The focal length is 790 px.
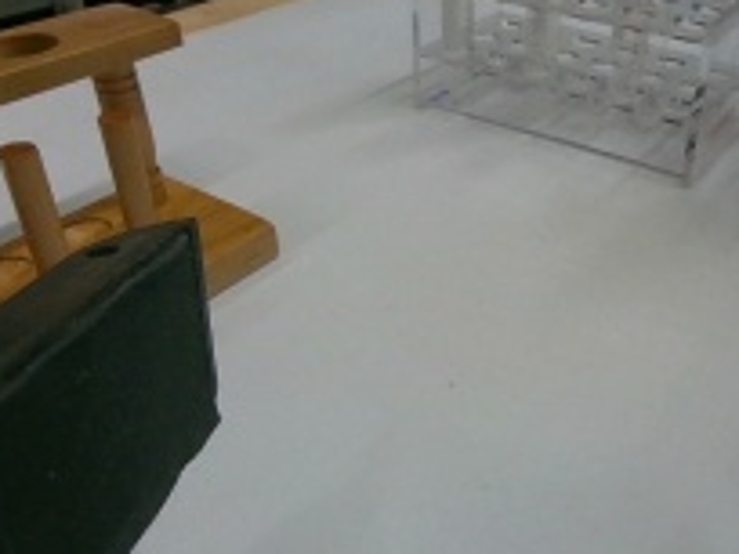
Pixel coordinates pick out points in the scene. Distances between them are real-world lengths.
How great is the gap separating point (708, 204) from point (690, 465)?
0.485ft

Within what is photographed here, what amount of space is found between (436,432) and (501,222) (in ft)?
0.38

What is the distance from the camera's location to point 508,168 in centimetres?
35.6

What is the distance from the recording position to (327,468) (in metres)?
0.23

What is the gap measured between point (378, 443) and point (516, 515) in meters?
0.04

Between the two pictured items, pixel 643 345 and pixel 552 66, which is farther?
pixel 552 66

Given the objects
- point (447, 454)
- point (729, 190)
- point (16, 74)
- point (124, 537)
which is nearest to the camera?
point (124, 537)

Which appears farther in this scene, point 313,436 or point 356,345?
point 356,345

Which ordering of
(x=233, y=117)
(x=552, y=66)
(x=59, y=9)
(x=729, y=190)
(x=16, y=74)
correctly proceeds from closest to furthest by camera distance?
1. (x=16, y=74)
2. (x=729, y=190)
3. (x=552, y=66)
4. (x=233, y=117)
5. (x=59, y=9)

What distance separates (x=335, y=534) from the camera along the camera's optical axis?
0.683 ft

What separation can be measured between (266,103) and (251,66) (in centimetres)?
5.4

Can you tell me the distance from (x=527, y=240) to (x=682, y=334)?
7.6cm

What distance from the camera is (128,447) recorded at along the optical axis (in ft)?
0.25

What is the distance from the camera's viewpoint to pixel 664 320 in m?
0.26

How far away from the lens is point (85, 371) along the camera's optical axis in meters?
0.07

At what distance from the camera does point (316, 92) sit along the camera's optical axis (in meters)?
0.44

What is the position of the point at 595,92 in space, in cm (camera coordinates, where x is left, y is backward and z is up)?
(-10.5, -35.2, 8.6)

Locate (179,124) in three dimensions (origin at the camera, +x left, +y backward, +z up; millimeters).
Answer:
(92, -411, 76)

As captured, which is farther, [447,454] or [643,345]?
[643,345]

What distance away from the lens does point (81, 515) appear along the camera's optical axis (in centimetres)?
7.2

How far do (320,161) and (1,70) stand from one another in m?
0.15

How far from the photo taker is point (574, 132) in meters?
0.37

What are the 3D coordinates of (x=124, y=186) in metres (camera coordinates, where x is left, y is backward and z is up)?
(0.074, -0.262, 0.029)
